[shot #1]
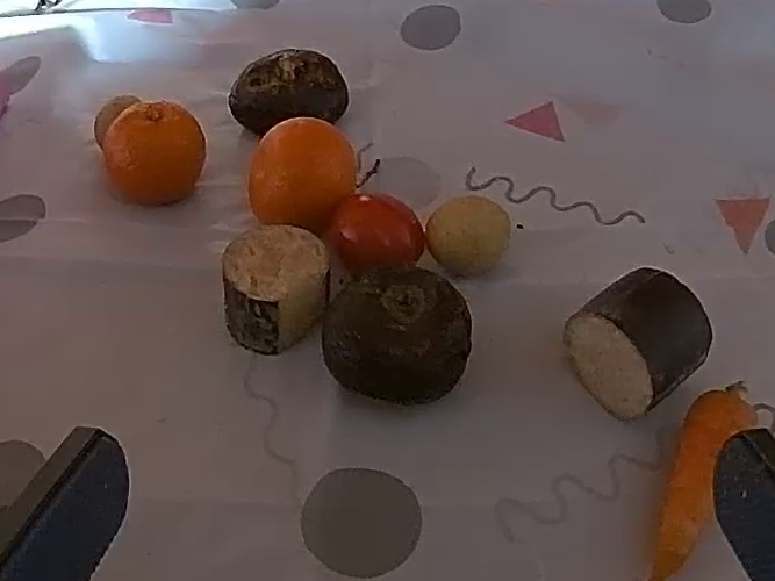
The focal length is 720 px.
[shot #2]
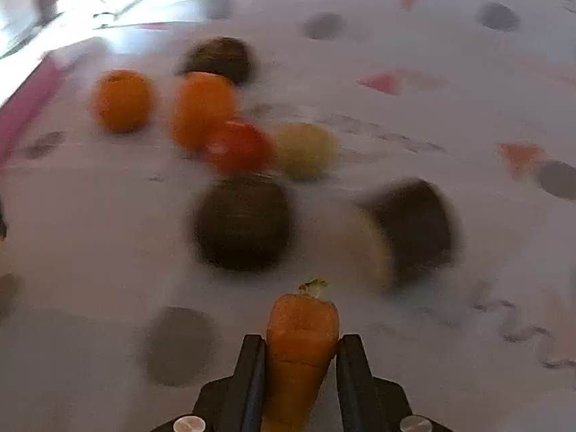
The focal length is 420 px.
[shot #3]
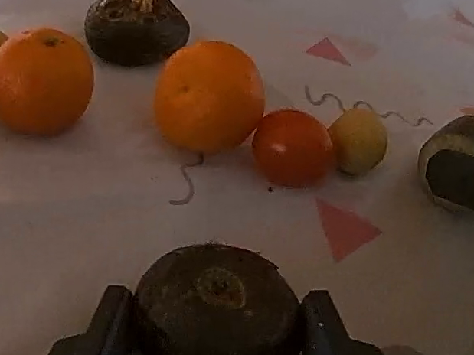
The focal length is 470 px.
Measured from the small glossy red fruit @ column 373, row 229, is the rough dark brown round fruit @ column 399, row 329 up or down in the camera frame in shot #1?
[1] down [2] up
1
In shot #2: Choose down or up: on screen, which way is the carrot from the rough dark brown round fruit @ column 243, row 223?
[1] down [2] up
1
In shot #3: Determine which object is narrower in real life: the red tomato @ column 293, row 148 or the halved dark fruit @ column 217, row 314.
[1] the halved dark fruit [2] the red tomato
2
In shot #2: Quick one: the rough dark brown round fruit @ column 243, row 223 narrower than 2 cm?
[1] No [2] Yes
1
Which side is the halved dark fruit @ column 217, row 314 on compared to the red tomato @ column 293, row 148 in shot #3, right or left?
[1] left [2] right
1
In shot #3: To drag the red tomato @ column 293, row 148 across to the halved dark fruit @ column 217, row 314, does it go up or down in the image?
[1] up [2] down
2
